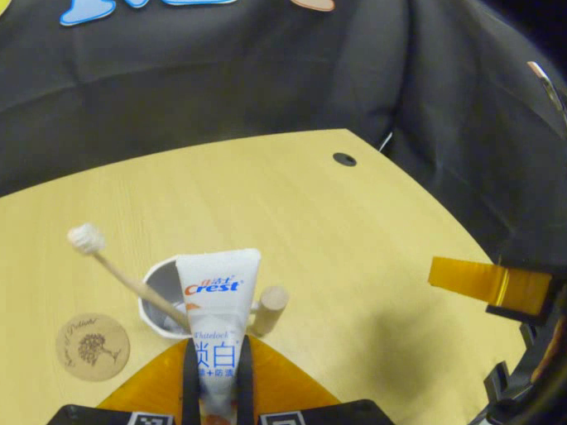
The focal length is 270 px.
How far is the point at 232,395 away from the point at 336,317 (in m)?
0.216

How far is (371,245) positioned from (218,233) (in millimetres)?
233

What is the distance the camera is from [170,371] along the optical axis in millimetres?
89

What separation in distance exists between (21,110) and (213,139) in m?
0.493

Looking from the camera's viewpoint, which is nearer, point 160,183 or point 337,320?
point 337,320

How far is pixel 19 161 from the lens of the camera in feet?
1.189

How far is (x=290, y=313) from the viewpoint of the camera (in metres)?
0.283

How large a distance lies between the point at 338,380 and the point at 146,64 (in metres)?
0.697

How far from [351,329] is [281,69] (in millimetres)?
603

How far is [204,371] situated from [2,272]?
0.393 m

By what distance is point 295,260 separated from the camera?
34.5 cm

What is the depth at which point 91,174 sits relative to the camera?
0.422m

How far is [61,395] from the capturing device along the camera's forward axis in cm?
13.2

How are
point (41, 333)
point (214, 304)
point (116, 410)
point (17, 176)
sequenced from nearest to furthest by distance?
point (116, 410), point (214, 304), point (41, 333), point (17, 176)

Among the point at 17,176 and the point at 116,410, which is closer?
the point at 116,410

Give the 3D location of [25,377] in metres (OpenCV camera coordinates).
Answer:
(-0.278, 0.219, 0.122)

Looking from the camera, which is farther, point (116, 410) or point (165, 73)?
point (165, 73)

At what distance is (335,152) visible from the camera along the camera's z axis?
618 mm

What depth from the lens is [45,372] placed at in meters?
0.143

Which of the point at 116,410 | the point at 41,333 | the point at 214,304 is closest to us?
the point at 116,410

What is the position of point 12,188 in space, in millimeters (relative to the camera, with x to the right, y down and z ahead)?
(-648, -87, 379)

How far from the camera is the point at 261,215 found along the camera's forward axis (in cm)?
40.1

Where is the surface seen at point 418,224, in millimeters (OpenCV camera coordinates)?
(267, 21, 462)
